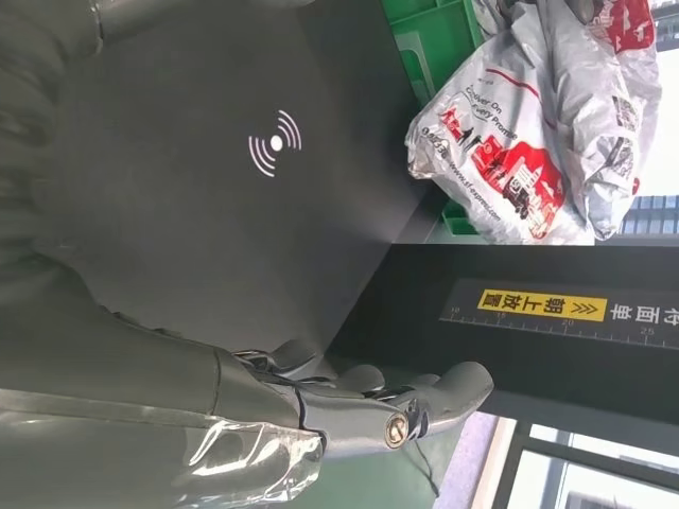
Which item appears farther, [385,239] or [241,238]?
[385,239]

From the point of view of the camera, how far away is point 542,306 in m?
0.333

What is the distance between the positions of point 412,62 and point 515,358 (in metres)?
0.343

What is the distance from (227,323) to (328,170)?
162 mm

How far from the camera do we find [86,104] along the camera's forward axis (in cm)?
26.2

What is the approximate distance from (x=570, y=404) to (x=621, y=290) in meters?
0.098

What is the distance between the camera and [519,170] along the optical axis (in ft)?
1.339

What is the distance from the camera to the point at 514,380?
300 millimetres

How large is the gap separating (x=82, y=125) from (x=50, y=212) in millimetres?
52

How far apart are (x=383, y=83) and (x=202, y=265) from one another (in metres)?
0.282

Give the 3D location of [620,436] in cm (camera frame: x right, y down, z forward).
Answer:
(17.1, 11.1, 26.5)

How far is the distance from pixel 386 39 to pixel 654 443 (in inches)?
16.80

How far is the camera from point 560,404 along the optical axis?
27.7cm

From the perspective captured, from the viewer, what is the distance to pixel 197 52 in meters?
0.314

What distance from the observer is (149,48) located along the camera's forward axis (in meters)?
0.289

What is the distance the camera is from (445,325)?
1.185ft

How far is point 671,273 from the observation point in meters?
0.306

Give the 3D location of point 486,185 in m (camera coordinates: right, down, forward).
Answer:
(0.135, -0.064, 0.412)

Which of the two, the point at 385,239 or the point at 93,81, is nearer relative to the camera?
the point at 93,81

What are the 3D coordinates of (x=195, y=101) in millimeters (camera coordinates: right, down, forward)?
(-96, -103, 312)

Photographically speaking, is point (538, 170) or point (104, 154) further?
point (538, 170)
